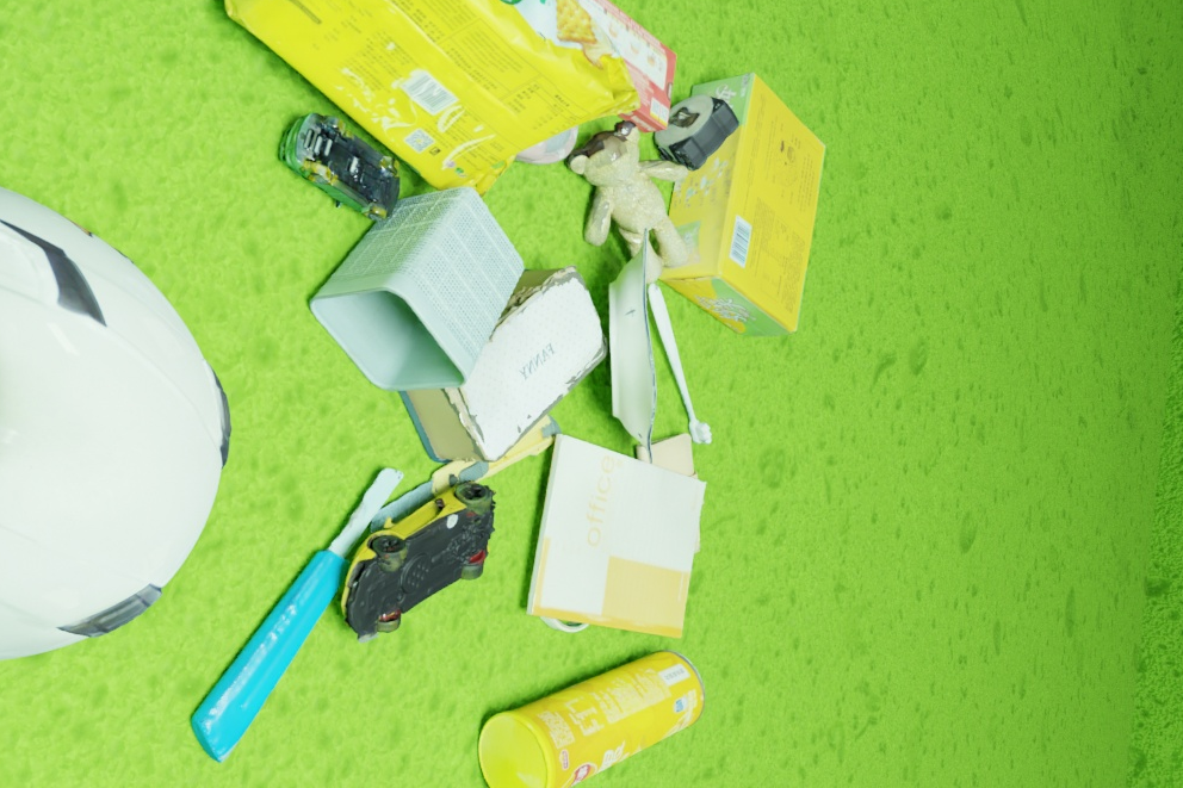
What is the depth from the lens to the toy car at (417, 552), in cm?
75.0
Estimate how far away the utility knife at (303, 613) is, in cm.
70.0
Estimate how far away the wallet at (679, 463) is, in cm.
100.3
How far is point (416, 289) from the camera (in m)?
0.689
